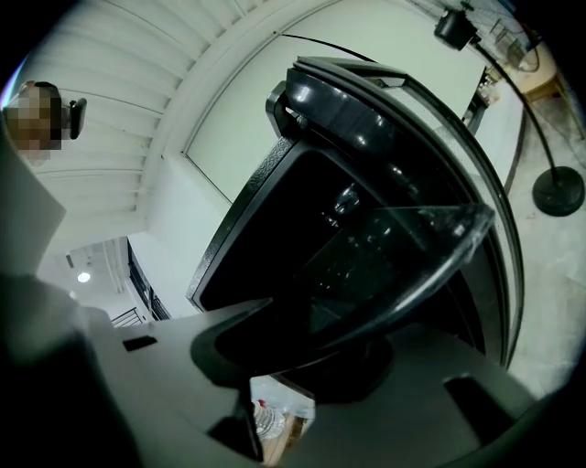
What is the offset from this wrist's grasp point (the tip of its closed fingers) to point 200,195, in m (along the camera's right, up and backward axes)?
(-0.725, 0.331, -0.866)

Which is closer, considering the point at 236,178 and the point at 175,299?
the point at 236,178

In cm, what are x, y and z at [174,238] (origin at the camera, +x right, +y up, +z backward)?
(-124.0, -8.7, -119.1)

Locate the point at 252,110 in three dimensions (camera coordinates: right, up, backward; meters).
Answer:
(-0.339, 1.011, -0.923)

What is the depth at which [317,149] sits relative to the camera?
12.6cm

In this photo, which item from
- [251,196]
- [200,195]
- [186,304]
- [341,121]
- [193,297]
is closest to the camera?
[341,121]

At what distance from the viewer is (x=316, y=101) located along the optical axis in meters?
0.080

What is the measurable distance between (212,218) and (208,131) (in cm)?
94.0

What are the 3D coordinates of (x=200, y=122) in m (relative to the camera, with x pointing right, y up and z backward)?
(-0.965, 1.131, -1.078)

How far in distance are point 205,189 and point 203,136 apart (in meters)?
0.634

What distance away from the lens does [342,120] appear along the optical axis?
8.4 cm

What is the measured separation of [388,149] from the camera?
79 mm

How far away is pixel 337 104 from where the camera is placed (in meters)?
0.075

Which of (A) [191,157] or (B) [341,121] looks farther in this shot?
(A) [191,157]

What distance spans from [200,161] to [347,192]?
156.1cm

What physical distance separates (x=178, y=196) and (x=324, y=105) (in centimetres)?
150.8

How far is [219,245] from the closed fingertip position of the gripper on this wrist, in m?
0.120

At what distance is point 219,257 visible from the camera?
0.590 ft

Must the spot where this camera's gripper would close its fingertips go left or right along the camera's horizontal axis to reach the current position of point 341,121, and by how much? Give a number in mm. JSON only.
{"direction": "right", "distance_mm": 44}

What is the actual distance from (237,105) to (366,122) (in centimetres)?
147.6

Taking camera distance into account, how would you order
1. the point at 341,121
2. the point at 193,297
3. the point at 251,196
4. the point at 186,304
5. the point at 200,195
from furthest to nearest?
the point at 186,304, the point at 200,195, the point at 193,297, the point at 251,196, the point at 341,121

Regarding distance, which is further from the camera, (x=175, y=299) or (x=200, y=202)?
(x=175, y=299)

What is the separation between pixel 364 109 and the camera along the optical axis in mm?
67

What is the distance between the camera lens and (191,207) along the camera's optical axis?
1031 mm

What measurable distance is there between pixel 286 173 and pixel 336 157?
5.4cm

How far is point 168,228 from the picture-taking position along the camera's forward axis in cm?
120.8

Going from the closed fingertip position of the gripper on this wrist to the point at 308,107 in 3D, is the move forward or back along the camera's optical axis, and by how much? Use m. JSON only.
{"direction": "back", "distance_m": 0.019}
